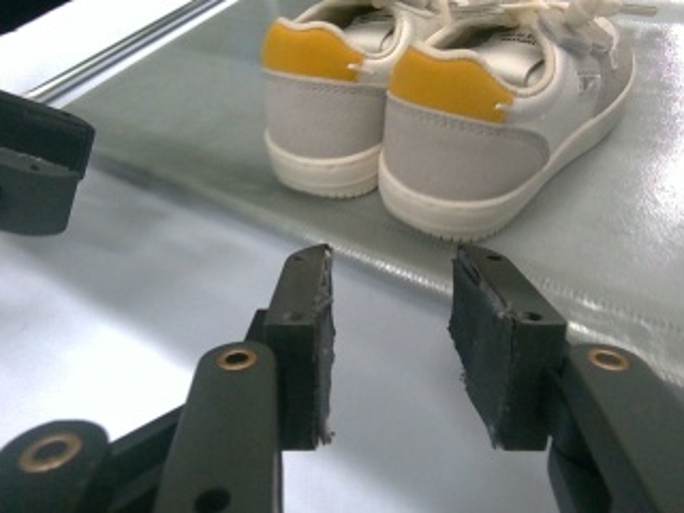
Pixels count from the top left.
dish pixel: Can't see any dish
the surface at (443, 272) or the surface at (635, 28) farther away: The surface at (635, 28)
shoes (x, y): (437, 105)
